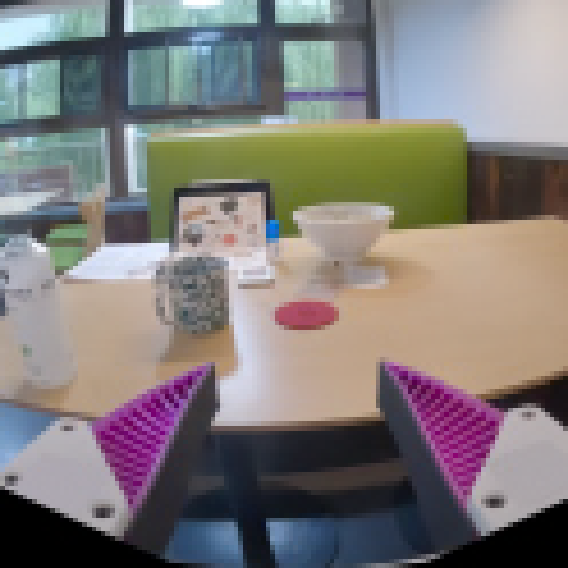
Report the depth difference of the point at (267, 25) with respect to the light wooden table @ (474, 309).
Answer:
239.5 centimeters
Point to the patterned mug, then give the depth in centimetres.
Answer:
(194, 290), 50.9 centimeters
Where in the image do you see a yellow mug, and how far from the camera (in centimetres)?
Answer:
I don't see a yellow mug.
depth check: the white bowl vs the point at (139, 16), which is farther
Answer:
The point at (139, 16)
